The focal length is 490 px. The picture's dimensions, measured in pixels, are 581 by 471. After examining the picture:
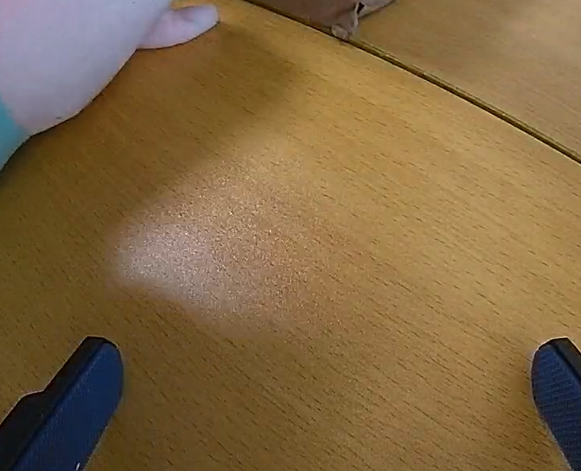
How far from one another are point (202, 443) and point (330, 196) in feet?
0.259

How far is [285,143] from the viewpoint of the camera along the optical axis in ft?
0.519

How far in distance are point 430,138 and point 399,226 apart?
0.123ft

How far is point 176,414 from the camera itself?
11.3 centimetres

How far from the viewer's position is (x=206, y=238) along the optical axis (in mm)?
141

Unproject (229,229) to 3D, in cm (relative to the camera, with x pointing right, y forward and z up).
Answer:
(-1.8, 14.2, 0.2)

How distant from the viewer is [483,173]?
14.6 cm

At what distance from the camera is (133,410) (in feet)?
0.375

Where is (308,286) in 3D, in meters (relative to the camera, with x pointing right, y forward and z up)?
(0.005, 0.130, -0.014)

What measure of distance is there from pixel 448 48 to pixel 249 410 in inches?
6.08

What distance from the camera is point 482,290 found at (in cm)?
12.4

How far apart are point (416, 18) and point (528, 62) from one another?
0.173ft

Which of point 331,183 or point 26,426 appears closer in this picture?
point 26,426

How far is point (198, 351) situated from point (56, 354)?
0.138ft

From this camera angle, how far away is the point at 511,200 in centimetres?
13.9

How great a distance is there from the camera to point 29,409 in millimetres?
81

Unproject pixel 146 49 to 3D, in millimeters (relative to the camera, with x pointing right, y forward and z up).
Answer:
(-64, 195, 79)

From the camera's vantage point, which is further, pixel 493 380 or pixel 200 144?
pixel 200 144

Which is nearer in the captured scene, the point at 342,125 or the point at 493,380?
the point at 493,380

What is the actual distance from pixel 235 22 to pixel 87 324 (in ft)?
0.466

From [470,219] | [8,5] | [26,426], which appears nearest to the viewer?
[26,426]

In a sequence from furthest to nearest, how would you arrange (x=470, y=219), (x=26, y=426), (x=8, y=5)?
(x=470, y=219)
(x=8, y=5)
(x=26, y=426)

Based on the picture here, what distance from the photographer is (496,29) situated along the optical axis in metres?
0.188
